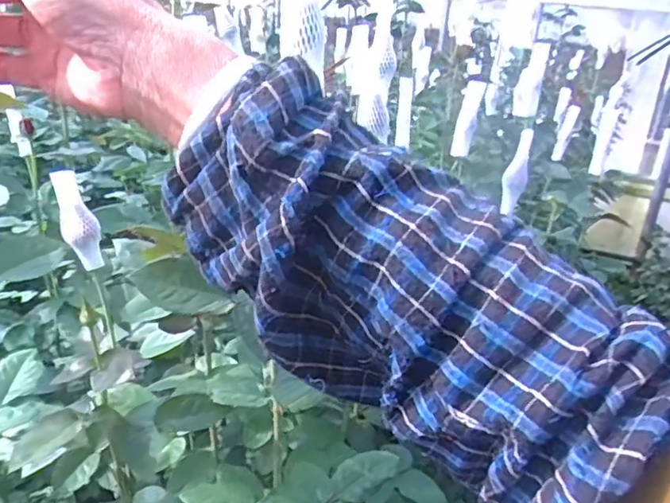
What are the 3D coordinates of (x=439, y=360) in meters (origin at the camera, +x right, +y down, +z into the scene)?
(0.041, 0.042, 0.233)

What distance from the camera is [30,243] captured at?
44.1 centimetres

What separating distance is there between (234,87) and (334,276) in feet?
0.288

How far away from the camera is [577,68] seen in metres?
2.190

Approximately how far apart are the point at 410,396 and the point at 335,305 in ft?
0.159

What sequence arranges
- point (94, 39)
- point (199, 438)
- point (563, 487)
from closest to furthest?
point (563, 487), point (94, 39), point (199, 438)

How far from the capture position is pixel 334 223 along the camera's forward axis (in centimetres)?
23.6

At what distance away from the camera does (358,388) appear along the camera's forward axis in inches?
11.21

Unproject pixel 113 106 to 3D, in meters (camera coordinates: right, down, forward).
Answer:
(-0.098, -0.064, 0.264)

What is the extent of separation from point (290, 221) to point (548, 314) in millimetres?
99

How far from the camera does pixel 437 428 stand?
22.7 centimetres

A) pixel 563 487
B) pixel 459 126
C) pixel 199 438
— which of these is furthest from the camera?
pixel 459 126

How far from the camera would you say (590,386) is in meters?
0.198

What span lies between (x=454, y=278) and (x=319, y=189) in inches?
2.45

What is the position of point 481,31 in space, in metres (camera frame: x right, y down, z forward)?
(0.550, -0.826, 2.254)

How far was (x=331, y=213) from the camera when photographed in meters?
0.238

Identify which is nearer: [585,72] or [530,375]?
[530,375]

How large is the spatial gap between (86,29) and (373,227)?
5.62 inches

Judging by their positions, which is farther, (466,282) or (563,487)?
(466,282)

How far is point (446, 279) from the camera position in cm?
22.2

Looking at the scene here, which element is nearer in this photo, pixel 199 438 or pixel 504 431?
pixel 504 431

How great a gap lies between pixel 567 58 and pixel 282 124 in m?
2.357

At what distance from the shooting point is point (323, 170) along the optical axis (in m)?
0.229
